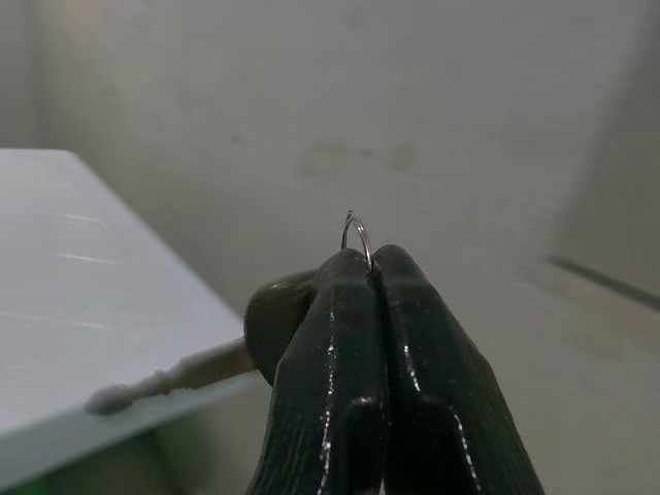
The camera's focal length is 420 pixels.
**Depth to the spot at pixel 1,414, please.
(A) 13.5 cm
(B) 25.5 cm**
(B)

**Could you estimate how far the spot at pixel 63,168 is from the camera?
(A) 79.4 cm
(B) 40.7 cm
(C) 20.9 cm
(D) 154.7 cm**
(A)

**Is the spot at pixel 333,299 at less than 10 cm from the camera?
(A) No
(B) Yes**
(B)

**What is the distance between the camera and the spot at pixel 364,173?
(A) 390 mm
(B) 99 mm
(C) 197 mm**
(A)

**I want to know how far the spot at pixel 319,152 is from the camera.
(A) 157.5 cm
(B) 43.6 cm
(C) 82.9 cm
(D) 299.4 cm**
(B)

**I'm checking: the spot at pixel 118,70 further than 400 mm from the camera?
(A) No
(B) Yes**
(B)

